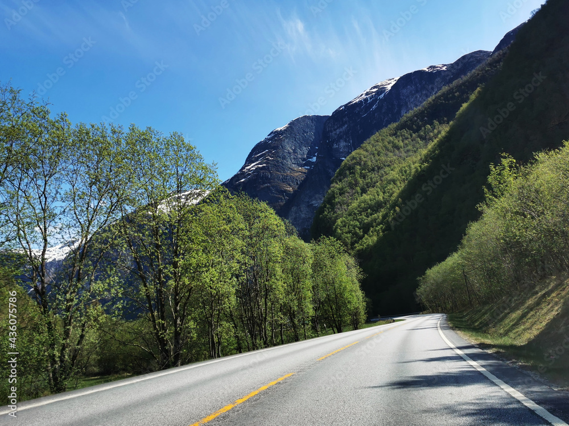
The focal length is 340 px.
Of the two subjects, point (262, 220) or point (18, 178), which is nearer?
point (18, 178)

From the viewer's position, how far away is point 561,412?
4.38 metres

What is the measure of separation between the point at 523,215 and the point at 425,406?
25434 mm

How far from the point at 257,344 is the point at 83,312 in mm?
28076

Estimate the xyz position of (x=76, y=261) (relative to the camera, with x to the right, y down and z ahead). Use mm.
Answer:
(-8639, 2021, 14125)

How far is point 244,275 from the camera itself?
2272 cm

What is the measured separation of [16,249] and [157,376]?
25.1 feet

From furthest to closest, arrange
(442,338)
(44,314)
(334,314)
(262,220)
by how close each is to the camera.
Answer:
1. (334,314)
2. (262,220)
3. (442,338)
4. (44,314)

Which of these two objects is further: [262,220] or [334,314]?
[334,314]

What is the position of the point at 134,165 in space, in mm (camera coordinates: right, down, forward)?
(-7916, -2509, 17953)

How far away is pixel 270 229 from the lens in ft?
98.0

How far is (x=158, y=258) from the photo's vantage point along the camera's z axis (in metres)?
17.7

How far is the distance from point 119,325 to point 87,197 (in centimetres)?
604

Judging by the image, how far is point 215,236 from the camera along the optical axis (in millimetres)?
21562

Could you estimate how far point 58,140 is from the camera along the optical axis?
14.5 m

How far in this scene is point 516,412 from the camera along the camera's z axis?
14.6 feet

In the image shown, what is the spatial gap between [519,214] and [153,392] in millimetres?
26302

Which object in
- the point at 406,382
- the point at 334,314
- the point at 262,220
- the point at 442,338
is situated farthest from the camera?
the point at 334,314

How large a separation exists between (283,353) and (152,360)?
23435mm

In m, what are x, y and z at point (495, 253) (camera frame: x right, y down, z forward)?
(22.71, 4.38, 36.62)

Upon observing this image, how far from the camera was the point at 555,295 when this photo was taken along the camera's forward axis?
791 inches

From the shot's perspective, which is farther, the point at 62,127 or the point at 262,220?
the point at 262,220

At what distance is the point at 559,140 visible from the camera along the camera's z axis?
79.1 metres
